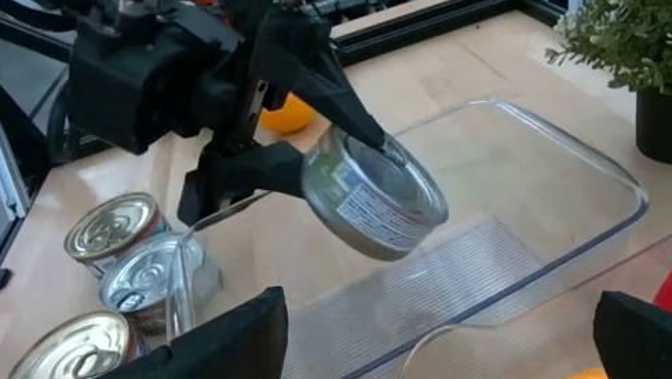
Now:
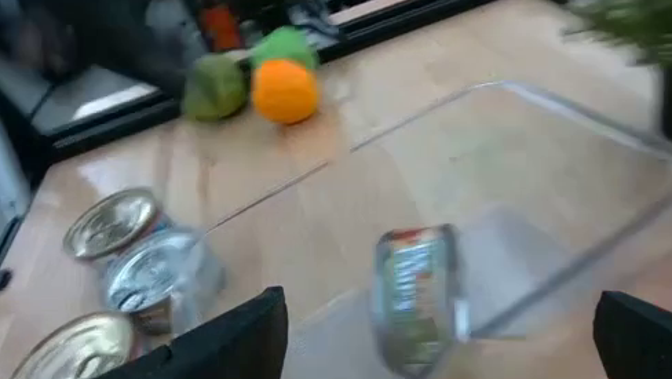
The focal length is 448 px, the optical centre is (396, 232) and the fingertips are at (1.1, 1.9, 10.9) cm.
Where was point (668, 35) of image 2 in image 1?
[644, 59]
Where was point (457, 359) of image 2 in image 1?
[431, 345]
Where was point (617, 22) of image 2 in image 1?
[598, 46]
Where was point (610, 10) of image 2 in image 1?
[591, 34]
